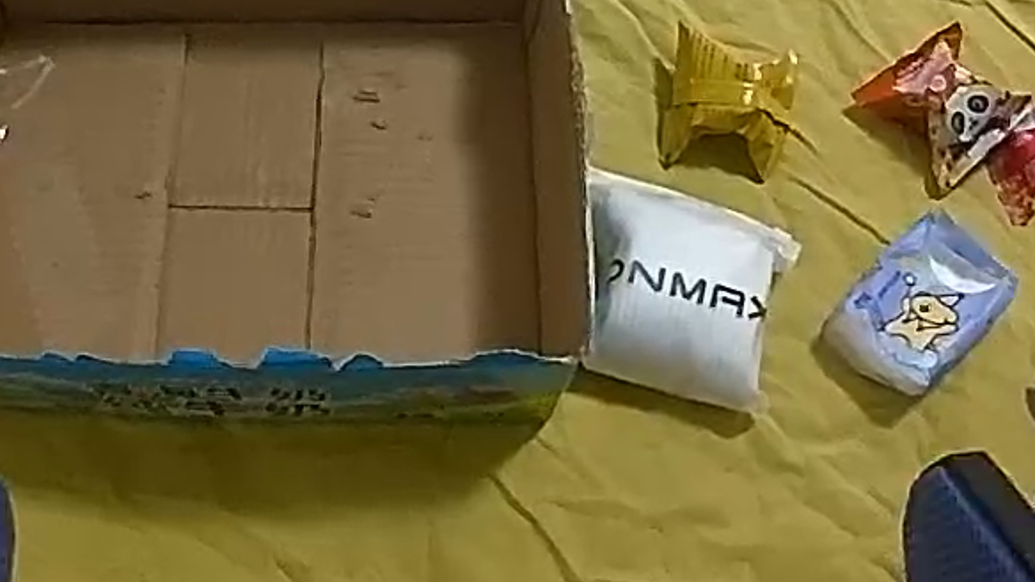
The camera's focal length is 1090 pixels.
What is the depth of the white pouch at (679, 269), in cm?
55.1
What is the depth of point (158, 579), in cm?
47.2
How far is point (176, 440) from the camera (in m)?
0.51
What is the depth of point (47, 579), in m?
0.47
